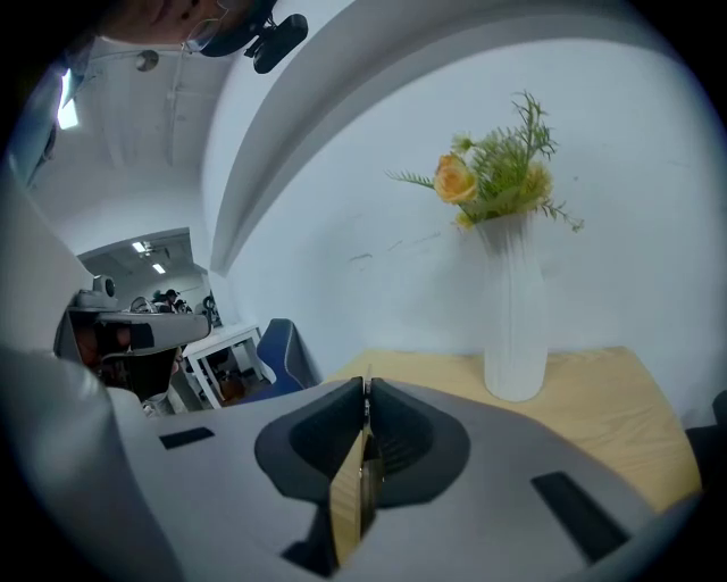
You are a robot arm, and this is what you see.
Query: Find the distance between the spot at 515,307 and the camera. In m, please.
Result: Close to 0.169 m.
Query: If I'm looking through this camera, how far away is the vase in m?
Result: It's roughly 0.171 m from the lens.
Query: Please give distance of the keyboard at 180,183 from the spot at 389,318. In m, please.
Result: This photo doesn't show any keyboard.
